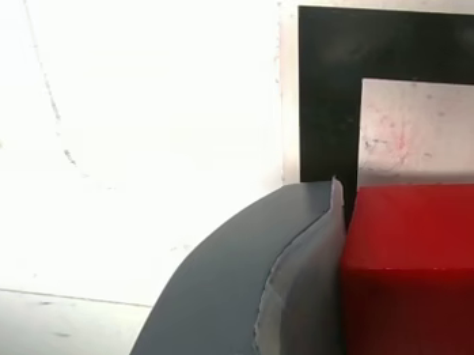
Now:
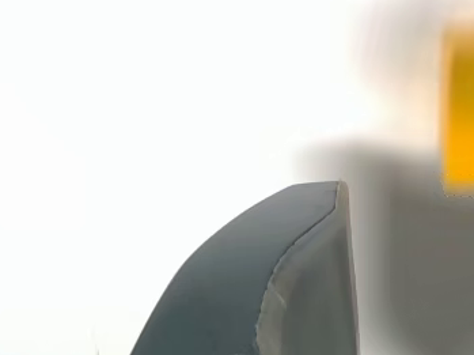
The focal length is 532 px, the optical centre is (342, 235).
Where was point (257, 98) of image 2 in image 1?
out of view
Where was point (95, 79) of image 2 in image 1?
out of view
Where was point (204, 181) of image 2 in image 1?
out of view
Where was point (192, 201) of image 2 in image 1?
out of view
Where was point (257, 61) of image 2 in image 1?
out of view
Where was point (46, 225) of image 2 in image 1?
out of view
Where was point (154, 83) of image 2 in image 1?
out of view
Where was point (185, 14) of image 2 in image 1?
out of view
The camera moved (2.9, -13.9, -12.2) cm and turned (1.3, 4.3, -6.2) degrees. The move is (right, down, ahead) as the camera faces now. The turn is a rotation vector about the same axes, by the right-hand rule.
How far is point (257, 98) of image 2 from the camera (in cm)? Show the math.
Match in image 1: out of view, so can't triangulate
Estimated depth ≈ 19.0 cm
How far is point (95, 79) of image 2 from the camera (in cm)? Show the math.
Match in image 1: out of view, so can't triangulate
Estimated depth ≈ 19.3 cm
